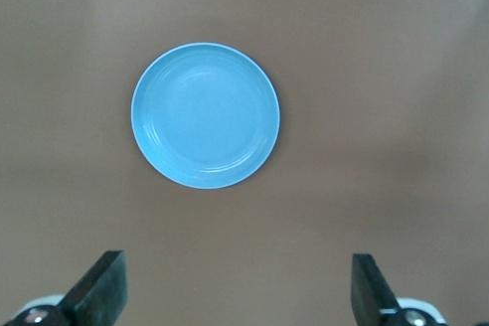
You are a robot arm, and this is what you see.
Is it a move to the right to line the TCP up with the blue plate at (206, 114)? no
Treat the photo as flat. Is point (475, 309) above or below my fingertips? Below.
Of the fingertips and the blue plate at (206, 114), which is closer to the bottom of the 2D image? The fingertips.
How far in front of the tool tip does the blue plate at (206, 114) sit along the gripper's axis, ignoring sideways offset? 15.0 inches.
